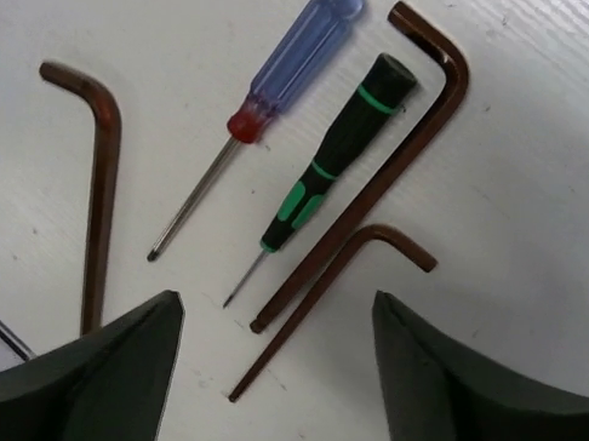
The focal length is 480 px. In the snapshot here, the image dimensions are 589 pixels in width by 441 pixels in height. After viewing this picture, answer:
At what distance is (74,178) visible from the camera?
266 mm

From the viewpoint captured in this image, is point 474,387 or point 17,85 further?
point 17,85

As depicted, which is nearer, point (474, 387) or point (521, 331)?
point (474, 387)

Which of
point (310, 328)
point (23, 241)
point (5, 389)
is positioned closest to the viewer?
point (5, 389)

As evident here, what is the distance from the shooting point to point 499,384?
0.253 ft

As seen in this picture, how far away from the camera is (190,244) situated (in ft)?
0.810

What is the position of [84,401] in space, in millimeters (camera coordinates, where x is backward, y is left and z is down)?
(-80, 36, 31)

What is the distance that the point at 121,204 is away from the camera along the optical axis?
0.849 ft

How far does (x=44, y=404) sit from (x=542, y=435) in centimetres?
6.6

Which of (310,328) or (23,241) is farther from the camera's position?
(23,241)

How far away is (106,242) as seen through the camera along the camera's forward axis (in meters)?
0.270

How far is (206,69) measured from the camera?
8.34 inches

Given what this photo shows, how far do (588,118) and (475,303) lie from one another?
0.080m

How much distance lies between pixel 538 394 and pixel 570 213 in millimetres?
120

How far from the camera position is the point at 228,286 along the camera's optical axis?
0.806 feet

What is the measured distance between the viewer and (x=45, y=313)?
0.320 m

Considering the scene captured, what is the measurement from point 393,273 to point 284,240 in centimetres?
5.0

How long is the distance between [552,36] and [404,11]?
1.94 inches

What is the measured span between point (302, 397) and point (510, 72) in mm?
182

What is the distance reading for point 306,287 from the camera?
225mm

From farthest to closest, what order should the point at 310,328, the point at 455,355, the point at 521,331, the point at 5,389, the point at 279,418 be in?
the point at 279,418 > the point at 310,328 > the point at 521,331 > the point at 455,355 > the point at 5,389

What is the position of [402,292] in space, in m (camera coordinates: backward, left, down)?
(-0.205, -0.047, 0.032)

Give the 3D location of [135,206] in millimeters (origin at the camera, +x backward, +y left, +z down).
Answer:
(-255, 85, -7)
